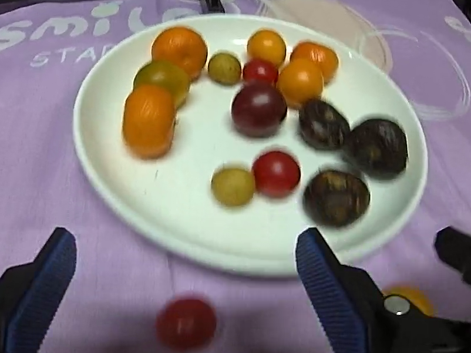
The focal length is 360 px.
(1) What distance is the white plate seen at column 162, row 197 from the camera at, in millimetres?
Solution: 222 millimetres.
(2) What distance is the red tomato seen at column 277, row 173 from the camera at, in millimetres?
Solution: 209 millimetres.
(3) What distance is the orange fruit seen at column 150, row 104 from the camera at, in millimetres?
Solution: 223 millimetres.
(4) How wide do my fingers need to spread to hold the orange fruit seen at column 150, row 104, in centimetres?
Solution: 3.3 centimetres.
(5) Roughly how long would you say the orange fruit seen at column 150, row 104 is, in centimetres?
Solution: 4.7 centimetres.
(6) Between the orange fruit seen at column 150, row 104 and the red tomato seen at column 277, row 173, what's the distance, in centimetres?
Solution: 8.8 centimetres.
